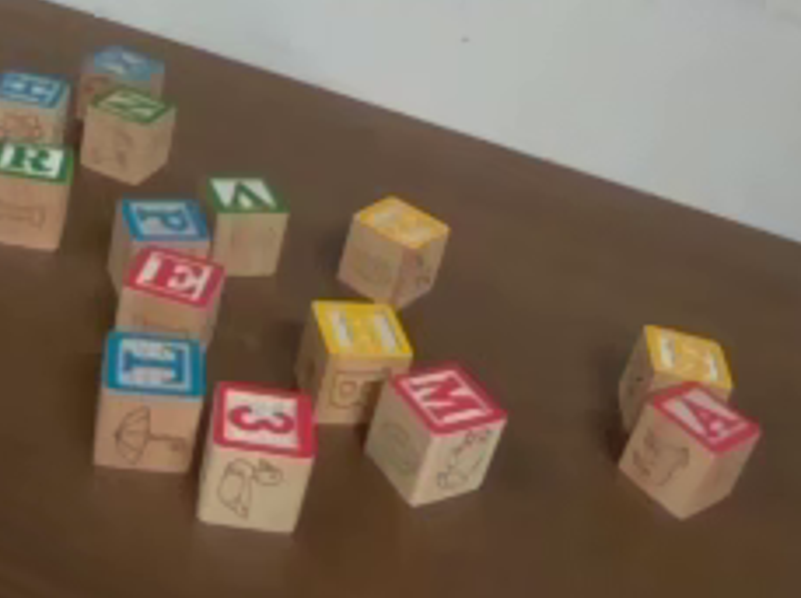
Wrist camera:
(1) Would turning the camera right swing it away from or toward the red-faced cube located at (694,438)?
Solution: toward
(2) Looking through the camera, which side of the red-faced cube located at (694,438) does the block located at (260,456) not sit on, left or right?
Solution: right
